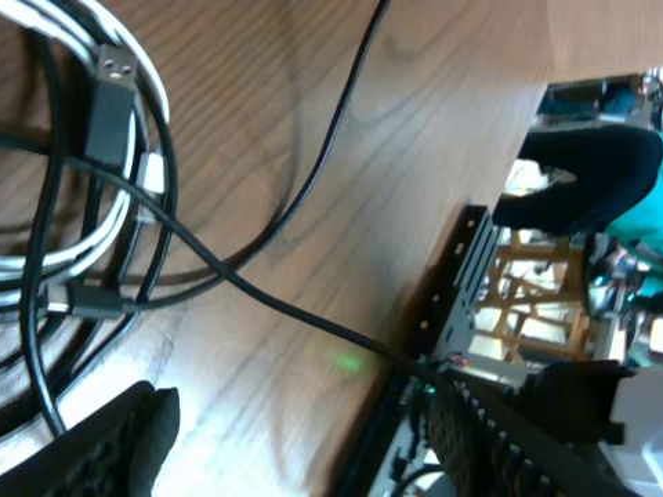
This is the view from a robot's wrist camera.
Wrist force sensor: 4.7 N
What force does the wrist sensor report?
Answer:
4.7 N
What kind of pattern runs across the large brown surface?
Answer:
It has a streaky wood-grain pattern.
Under 0.3 meters from the camera, the dark plug located at (x=111, y=95)?
Answer:
yes
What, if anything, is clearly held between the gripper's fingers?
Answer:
Nothing is clearly held between the gripper's fingers.
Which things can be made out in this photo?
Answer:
There are black and white cables, a USB connector, a brown wood-grain surface, black gripper fingers, a dark metal strip with holes and a cluttered background.
Check whether the distance from the camera to the surface at (x=202, y=61) exceeds 0.09 meters.
Answer:
yes
how far between the surface at (x=73, y=381) and the dark plug located at (x=111, y=95)
Answer:
0.108 meters
Give me the depth of the surface at (x=420, y=329).
Answer:
0.393 meters
